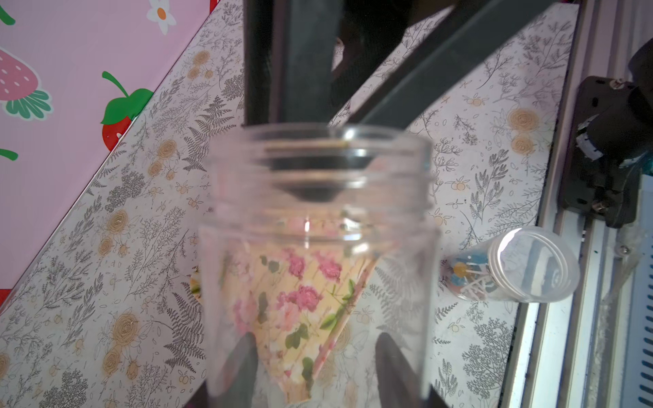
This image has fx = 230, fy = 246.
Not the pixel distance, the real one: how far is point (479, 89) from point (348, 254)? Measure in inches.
17.3 inches

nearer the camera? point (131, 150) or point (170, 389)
point (170, 389)

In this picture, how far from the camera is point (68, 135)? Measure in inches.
16.3 inches

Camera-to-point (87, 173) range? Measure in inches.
17.6 inches

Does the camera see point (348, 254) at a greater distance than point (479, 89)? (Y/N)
N

